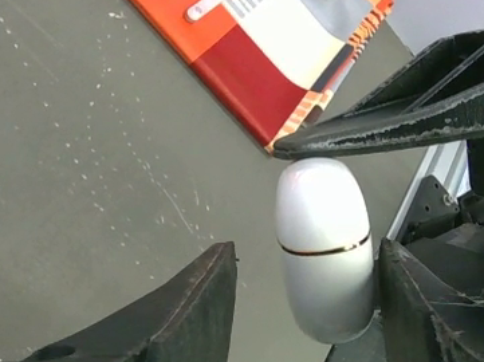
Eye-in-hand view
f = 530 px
Prompt: Can u tell how long the pale earbud near 323,219 is
[cm] No need to be exact. Answer in a sentence.
Response: The span of the pale earbud near 323,219 along its longest direction is 5 centimetres.

Prompt: Give me the depth of the pale earbud near 323,219. [cm] No need to be exact. Answer in a sentence.
Response: Measured from the camera, the pale earbud near 323,219 is 12 centimetres away.

Prompt: The pale earbud near 323,219: how wide? [cm] No need to be exact. Answer in a sentence.
Response: The pale earbud near 323,219 is roughly 2 centimetres across.

